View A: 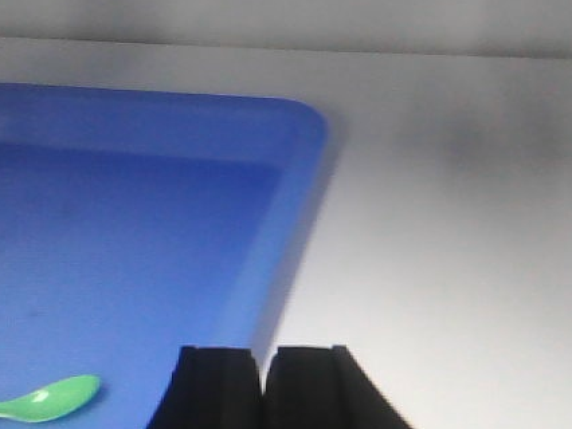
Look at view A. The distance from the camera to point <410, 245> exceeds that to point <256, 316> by 7.0 centimetres.
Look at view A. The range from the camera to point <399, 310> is 27.6 centimetres.
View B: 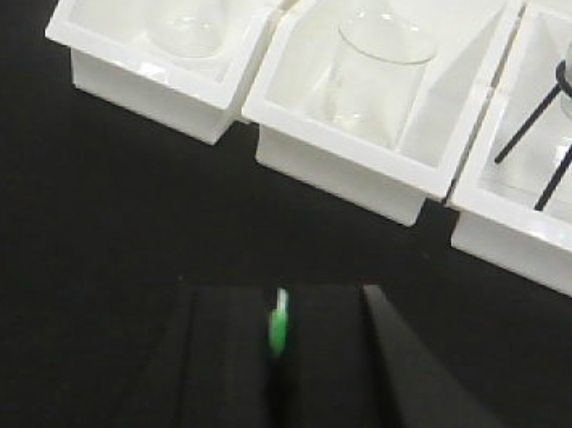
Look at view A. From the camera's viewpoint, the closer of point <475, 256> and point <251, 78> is point <475, 256>.
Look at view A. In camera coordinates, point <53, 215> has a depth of 34.1 centimetres.
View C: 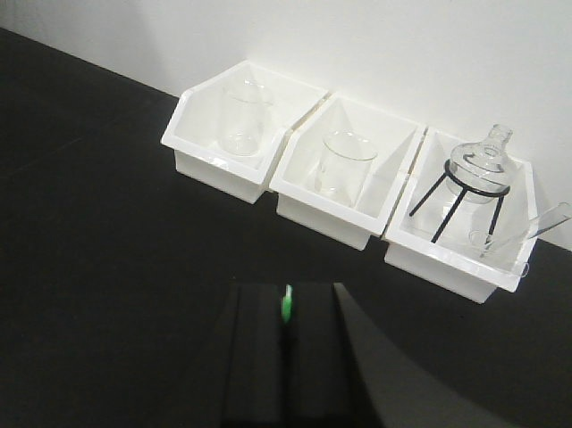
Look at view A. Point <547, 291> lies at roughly 28.0 centimetres from the camera.
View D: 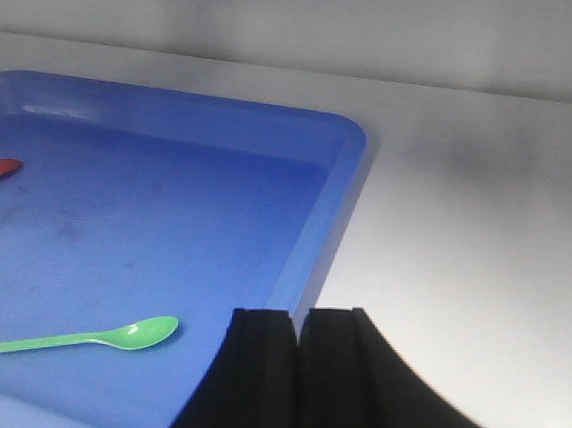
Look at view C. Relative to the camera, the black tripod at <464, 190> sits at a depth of 52.5 centimetres.
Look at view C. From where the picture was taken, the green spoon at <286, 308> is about 11.3 centimetres away.
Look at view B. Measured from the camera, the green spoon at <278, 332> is 11.4 centimetres away.
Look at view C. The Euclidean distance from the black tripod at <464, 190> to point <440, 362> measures 19.7 centimetres.
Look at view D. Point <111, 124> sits 41.3 centimetres from the camera.
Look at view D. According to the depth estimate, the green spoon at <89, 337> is 25.2 centimetres from the camera.
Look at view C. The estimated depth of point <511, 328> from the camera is 52.9 centimetres.
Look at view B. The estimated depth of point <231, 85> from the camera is 55.4 centimetres.
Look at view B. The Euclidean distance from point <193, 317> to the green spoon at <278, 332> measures 1.2 centimetres.
